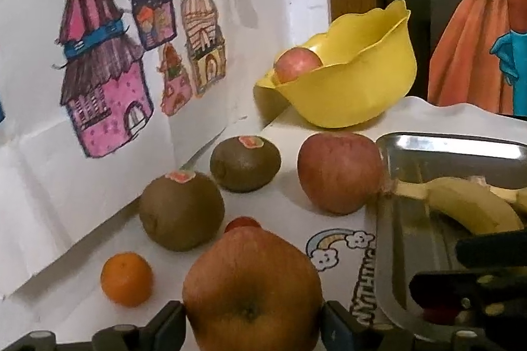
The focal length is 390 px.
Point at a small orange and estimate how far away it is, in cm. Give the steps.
Position in the image: (126, 279)
Edge pixels: (126, 252), (126, 307)
Span in pixels = 307 - 252 = 55 px
Actual span ≈ 3.3 cm
Distance = focal length × actual span / span in pixels = 390 × 3.3 / 55 = 23.4 cm
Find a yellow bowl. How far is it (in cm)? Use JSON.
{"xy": [366, 51], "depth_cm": 35.4}
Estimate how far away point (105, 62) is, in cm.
22.6
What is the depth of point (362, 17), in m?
0.48
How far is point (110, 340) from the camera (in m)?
0.10
